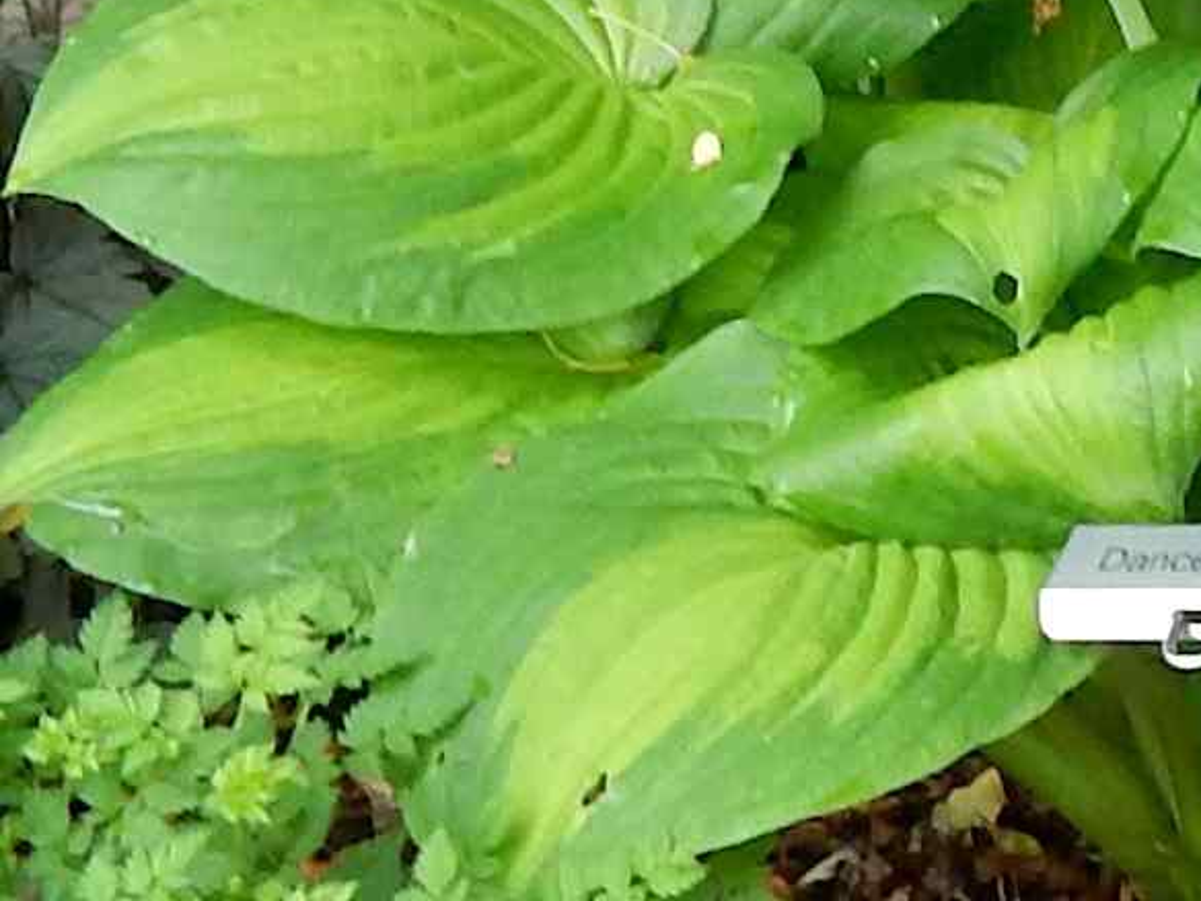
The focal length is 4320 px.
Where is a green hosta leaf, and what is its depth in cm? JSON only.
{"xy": [420, 103], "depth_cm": 122.3}
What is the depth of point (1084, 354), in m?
1.160
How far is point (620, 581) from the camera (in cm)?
115.6
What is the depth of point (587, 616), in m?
1.150
